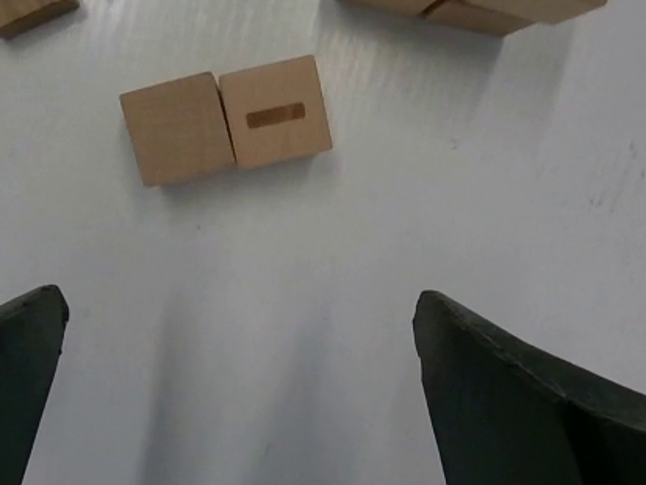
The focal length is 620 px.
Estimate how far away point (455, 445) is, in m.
0.117
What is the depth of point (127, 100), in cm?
19.0
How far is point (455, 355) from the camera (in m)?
0.117
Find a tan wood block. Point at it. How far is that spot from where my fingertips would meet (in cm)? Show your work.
Where the fingertips would meet: pixel (236, 303), depth: about 14.9 cm
Tan wood block: pixel (274, 105), depth: about 19.0 cm
Ahead = object depth - fingertip depth = 19.0 - 14.9 = 4.1 cm
Right of the fingertips: about 1.0 cm
Down from the fingertips: about -5.6 cm
Distance = sqrt(ahead^2 + right^2 + down^2) = sqrt(4.1^2 + 1.0^2 + (-5.6)^2) = 7.0 cm
